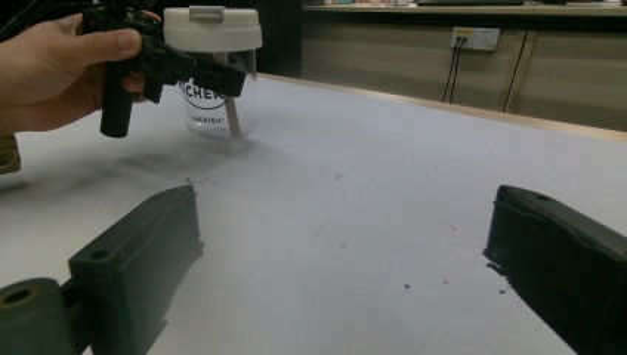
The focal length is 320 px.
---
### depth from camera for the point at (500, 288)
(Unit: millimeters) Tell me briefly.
Somewhere near 173mm.

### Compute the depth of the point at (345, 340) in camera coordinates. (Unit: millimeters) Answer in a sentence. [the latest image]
That's 150mm.

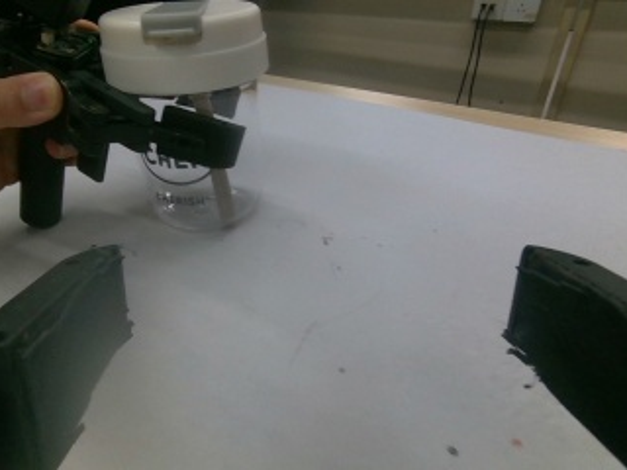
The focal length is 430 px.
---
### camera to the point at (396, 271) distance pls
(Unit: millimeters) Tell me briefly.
220mm from the camera.

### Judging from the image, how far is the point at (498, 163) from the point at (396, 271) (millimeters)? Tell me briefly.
154mm or so.

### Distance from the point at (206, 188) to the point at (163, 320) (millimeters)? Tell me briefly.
76mm

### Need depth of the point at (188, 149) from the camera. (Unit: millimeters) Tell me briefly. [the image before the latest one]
Depth: 336mm.

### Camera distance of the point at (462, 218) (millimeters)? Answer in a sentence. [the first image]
That's 227mm.

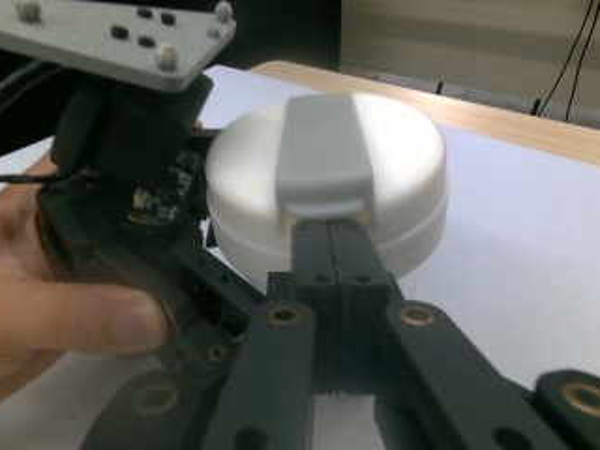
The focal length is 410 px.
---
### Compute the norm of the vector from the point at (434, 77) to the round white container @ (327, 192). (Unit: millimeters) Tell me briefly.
Just about 1518mm.

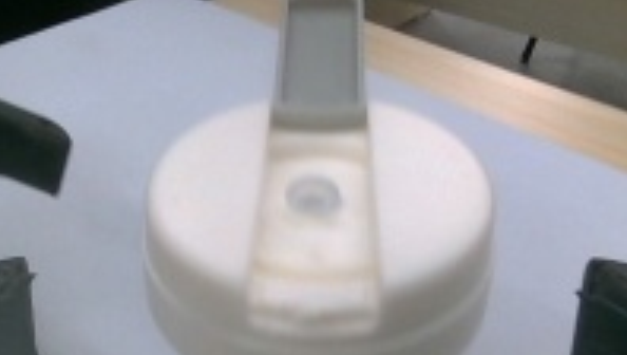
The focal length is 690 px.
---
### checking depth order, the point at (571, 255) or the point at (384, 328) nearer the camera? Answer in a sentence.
I'd say the point at (384, 328).

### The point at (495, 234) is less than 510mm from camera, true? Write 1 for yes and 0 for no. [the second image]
1

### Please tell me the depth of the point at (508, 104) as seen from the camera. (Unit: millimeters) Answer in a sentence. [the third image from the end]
It's about 1382mm away.

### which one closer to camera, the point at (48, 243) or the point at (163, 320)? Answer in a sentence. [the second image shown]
The closer one is the point at (163, 320).

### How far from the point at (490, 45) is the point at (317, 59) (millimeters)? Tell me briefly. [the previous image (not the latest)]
Roughly 547mm in a straight line.

